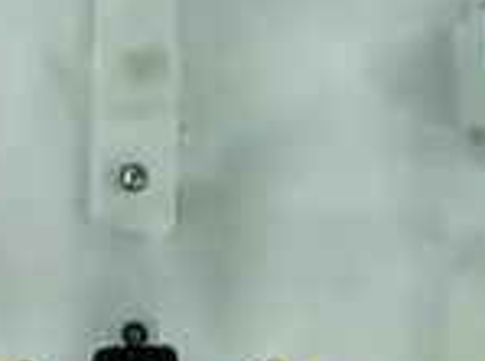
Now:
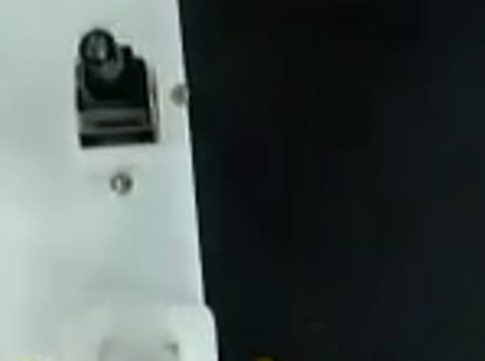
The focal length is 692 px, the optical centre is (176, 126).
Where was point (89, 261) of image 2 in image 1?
[465, 233]
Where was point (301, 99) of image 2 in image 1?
out of view
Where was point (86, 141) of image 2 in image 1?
out of view
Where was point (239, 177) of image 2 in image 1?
out of view
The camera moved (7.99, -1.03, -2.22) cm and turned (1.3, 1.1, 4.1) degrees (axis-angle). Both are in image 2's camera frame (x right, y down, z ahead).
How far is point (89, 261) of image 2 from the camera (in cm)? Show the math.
In image 1: (465, 233)
Lens distortion: too large to triangulate
Estimated depth ≈ 15.8 cm
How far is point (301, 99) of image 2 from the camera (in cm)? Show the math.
In image 1: out of view, so can't triangulate
Estimated depth ≈ 17.4 cm
